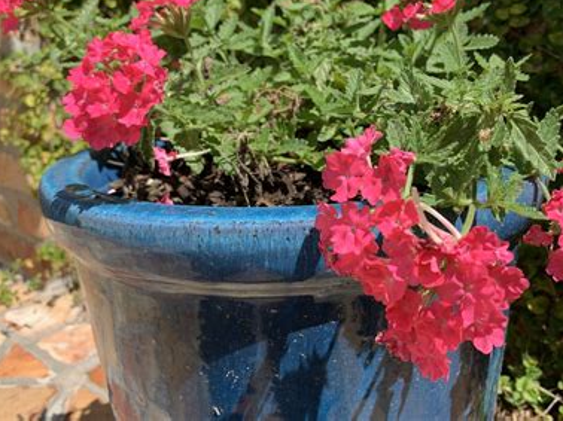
The depth at the glazed pot rim @ (195, 235) is 86 centimetres.
The blue ceramic pot @ (242, 313) has a depth from the camera of 89 centimetres.
From the lens, the pink flower cluster @ (411, 262) is about 79 centimetres away.
The distance separating pixel (390, 287) and the blue ceramic pot @ (242, 313) is roughly 15 centimetres.
The range from the camera to pixel (347, 258) is 79 centimetres.
The distance separating pixel (347, 258) and the pink flower cluster @ (411, 262) is roughly 4 centimetres.
